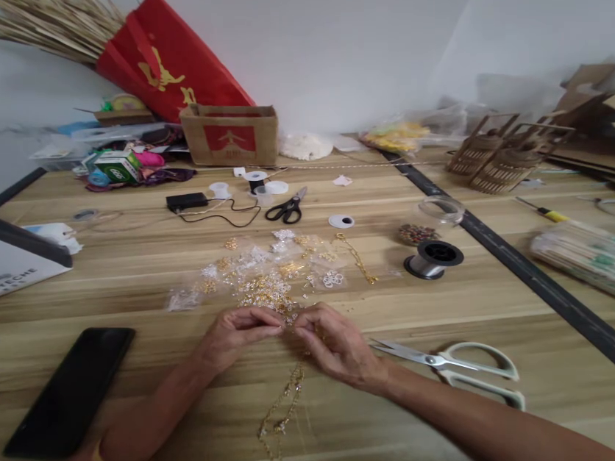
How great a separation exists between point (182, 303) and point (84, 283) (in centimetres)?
20.6

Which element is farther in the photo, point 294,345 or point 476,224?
point 476,224

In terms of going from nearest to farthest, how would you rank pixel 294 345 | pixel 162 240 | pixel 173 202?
pixel 294 345 → pixel 162 240 → pixel 173 202

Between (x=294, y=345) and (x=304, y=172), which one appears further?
(x=304, y=172)

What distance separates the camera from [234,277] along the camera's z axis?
39.6 cm

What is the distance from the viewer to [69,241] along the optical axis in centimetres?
45.4

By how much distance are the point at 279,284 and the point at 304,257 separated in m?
0.09

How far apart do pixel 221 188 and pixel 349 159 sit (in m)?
0.45

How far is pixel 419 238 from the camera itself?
46.2 cm

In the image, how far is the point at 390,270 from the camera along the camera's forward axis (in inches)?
17.03

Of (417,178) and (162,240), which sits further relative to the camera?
(417,178)

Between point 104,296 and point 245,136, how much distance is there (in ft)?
1.96

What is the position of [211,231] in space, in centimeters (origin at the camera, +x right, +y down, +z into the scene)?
(-21.6, 0.4, 49.2)

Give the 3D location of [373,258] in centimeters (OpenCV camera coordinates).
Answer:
(12.6, 7.2, 45.5)

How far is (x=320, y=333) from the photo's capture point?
0.27 metres

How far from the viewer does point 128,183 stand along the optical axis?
62.6 centimetres

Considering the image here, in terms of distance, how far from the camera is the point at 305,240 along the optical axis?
18.66 inches

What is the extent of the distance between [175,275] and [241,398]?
0.872ft

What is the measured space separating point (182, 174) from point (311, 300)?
2.051 ft

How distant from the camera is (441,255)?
38.9 cm

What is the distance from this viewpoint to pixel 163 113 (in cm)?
69.9

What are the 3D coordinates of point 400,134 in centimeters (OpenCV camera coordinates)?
(30.4, -42.0, 81.5)

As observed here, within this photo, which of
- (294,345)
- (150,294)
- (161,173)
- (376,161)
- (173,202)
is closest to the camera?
(294,345)
